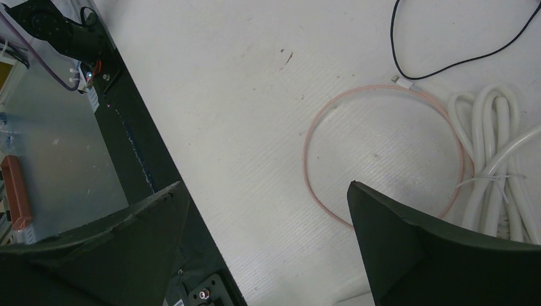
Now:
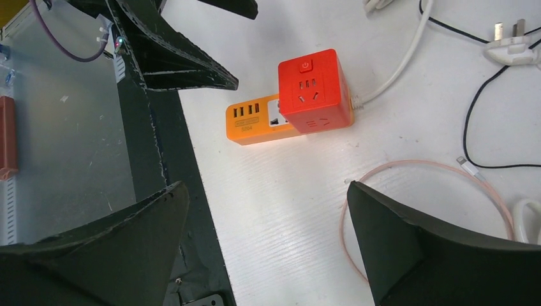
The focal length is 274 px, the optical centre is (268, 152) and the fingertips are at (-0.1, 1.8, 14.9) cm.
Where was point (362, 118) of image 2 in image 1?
[300, 72]
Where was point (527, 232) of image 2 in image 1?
[461, 123]
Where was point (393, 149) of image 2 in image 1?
[334, 89]
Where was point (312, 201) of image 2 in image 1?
[277, 162]
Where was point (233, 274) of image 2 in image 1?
[224, 250]
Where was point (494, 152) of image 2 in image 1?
[424, 61]
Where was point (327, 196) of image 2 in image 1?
[288, 153]
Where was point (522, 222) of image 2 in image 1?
[455, 115]
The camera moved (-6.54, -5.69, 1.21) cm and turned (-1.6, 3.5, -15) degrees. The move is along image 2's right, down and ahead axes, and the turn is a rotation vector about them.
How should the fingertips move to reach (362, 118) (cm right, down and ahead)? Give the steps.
Same point in image 1: (300, 72)
Lens distortion: small
With the camera's turn undone = (300, 72) rotated by (1.6, -3.5, 15) degrees = (304, 73)
Disparity in x = 304 − 362 = -58 px
Pixels from centre = 304 − 268 = 36 px
Depth = (focal length × move right − pixels from centre × move ahead) ÷ disparity = (274 × (-6.54) − 36 × 1.21) ÷ (-58) = (-1791.96 − 43.56) ÷ (-58) = -1835.52 ÷ (-58) = 31.6 cm
Right of the camera = (x − centre x) × depth ÷ focal length = (362 − 268) × 31.6 ÷ 274 = 10.8 cm
Down from the camera = (y − centre y) × depth ÷ focal length = (118 − 152) × 31.6 ÷ 274 = -3.9 cm
Offset = (right, down, depth) − fingertips = (10.8, -3.9, 31.6) − (-0.1, 1.8, 14.9) = (10.9, -5.7, 16.7) cm
Is that point where the fingertips would close? no
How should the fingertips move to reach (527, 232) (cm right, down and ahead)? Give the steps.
Same point in image 1: (461, 123)
Lens distortion: small
With the camera's turn undone = (461, 123) rotated by (1.6, -3.5, 15) degrees = (439, 164)
Disparity in x = 439 − 527 = -88 px
Pixels from centre = 439 − 268 = 171 px
Depth = (focal length × move right − pixels from centre × move ahead) ÷ disparity = (274 × (-6.54) − 171 × 1.21) ÷ (-88) = (-1791.96 − 206.91) ÷ (-88) = -1998.87 ÷ (-88) = 22.7 cm
Right of the camera ≈ 22.0 cm
Down from the camera ≈ 6.8 cm
Offset = (right, down, depth) − fingertips = (22.0, 6.8, 22.7) − (-0.1, 1.8, 14.9) = (22.1, 5.0, 7.8) cm
Is that point where the fingertips would close? no
